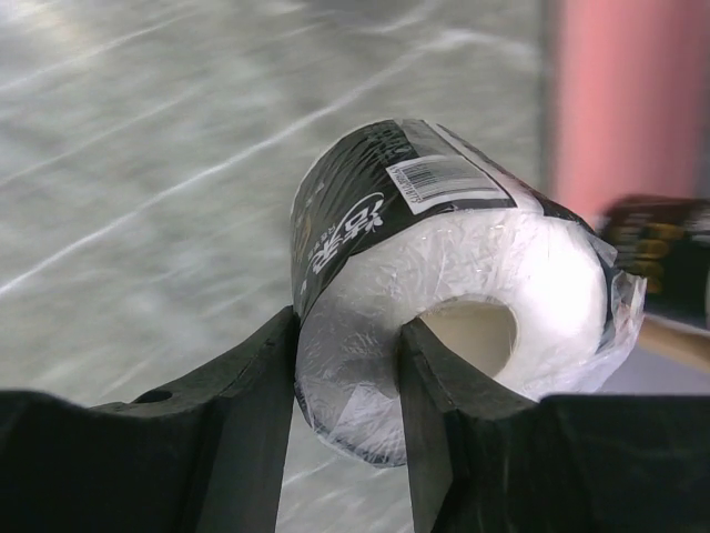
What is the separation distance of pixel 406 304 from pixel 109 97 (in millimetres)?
193

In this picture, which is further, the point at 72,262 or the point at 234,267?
the point at 234,267

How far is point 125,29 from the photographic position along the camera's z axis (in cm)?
21.3

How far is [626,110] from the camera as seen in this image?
357 millimetres

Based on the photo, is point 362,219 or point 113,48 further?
point 113,48

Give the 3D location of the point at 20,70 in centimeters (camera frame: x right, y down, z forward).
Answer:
(-15.7, -8.9, 19.8)

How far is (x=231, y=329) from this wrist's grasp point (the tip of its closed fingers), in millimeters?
149

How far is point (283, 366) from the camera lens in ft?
0.379

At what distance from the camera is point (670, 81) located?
37.6 cm

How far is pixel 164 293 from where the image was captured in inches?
9.88

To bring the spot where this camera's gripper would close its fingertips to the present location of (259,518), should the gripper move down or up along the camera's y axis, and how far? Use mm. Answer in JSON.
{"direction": "down", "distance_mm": 35}

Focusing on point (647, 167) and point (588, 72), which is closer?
point (588, 72)

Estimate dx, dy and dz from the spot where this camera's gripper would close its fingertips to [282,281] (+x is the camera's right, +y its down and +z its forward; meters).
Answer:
(-0.047, -0.007, 0.134)

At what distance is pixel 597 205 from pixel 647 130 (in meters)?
0.083

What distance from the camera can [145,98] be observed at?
223mm

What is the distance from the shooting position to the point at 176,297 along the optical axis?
0.255 meters

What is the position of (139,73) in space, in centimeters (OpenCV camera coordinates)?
(-11.4, -9.7, 22.0)

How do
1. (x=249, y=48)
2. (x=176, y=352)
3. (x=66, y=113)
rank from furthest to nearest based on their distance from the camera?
(x=176, y=352), (x=249, y=48), (x=66, y=113)

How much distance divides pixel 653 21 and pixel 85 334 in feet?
1.524

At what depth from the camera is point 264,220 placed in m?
0.268

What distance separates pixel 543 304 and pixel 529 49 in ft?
0.917

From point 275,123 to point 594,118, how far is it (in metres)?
0.251

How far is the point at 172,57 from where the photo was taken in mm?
225

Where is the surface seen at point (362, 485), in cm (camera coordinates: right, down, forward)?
(-0.1, 18.3, 35.9)

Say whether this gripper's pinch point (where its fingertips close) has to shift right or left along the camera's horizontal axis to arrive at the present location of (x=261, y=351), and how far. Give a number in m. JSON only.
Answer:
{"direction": "left", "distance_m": 0.018}

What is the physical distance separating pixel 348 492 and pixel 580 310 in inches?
11.46

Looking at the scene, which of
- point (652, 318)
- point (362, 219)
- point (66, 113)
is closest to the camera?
point (362, 219)
